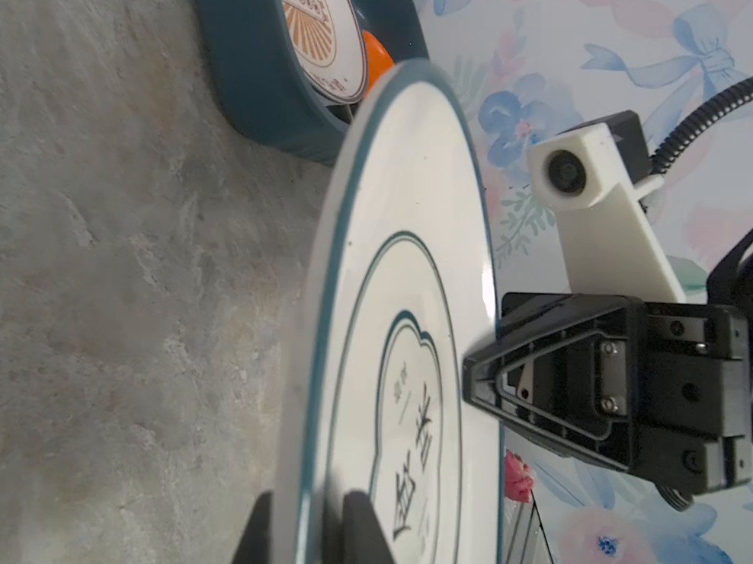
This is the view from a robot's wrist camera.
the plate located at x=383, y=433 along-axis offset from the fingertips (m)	0.023
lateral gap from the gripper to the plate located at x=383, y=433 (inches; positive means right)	+0.6
